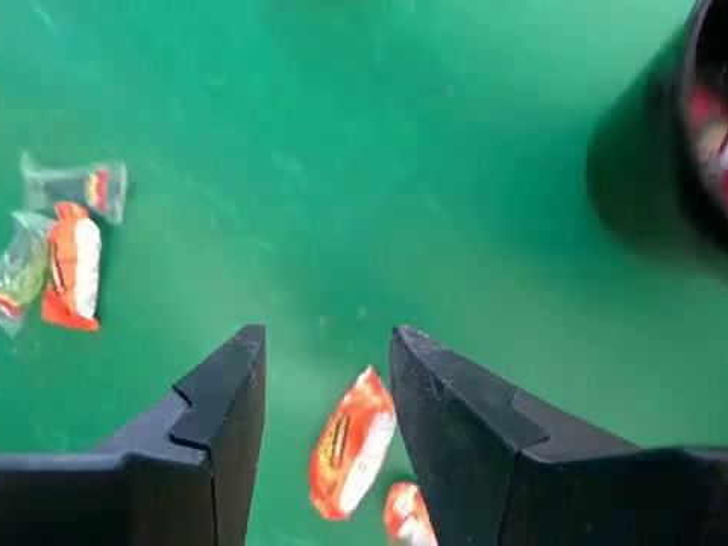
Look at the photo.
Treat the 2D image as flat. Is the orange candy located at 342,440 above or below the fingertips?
The orange candy located at 342,440 appears below the fingertips in the 2D image.
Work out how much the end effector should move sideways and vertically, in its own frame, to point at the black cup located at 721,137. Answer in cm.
To center the black cup located at 721,137 on the tool axis, the gripper moves 19.9 cm right and 3.3 cm up.
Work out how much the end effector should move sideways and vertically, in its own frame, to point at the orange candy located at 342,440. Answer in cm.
The gripper should go 1.5 cm right and 12.8 cm down.
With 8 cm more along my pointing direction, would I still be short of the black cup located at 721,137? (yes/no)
yes
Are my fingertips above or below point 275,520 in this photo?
In the photo, the fingertips are above point 275,520.
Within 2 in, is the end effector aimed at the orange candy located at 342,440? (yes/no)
no
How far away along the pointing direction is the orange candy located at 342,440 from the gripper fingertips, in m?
Estimated 0.126 m.
